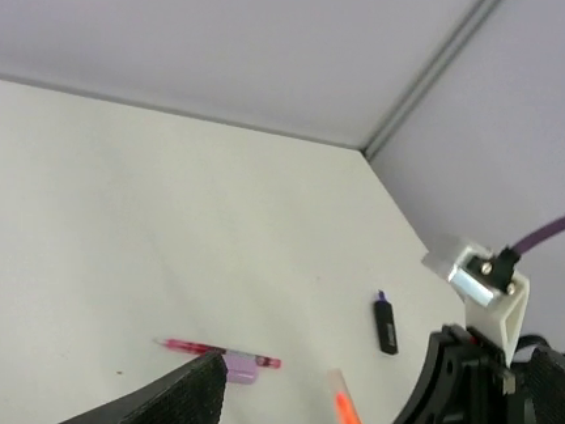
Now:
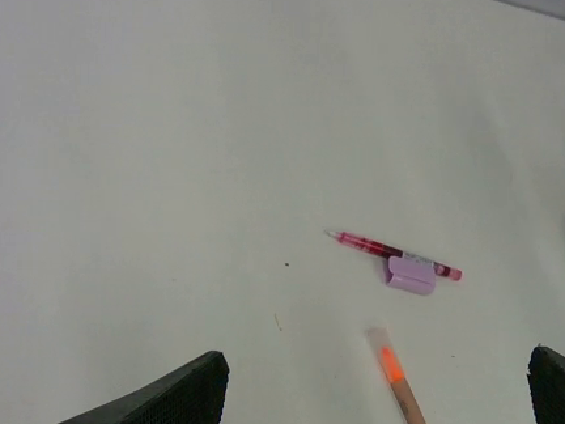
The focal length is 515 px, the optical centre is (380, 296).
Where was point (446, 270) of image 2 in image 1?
[267, 360]
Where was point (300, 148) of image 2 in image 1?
[125, 272]
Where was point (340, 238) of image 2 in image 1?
[168, 344]
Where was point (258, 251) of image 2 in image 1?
[91, 364]
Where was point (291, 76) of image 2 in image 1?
[113, 211]
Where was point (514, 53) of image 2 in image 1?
[313, 178]
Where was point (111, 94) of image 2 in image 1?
out of view
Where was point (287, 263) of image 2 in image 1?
[119, 371]
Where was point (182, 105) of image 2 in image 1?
[8, 243]
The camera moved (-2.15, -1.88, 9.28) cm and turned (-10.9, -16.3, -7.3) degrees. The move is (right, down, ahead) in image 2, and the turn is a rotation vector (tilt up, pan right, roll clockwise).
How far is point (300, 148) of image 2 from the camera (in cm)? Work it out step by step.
Same point in image 1: (125, 272)
Lens distortion: small
Corrected for the turn = (125, 272) rotated by (10.9, 16.3, 7.3) degrees = (295, 156)
Disparity in y = 156 - 148 = 8 px, too small to triangulate
Estimated depth ~ 41.4 cm
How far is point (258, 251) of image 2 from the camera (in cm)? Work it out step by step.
Same point in image 1: (91, 364)
Lens distortion: small
Corrected for the turn = (91, 364) rotated by (10.9, 16.3, 7.3) degrees = (262, 239)
Disparity in y = 239 - 251 = -12 px
Pixels from centre = 239 - 296 = -57 px
Depth = (focal length * move down - pixels from centre * move ahead) / disparity = (515 * (-1.88) - (-57) * 9.28) / (-12) = (-968.2 - (-528.96)) / (-12) = -439.24 / (-12) = 36.6 cm
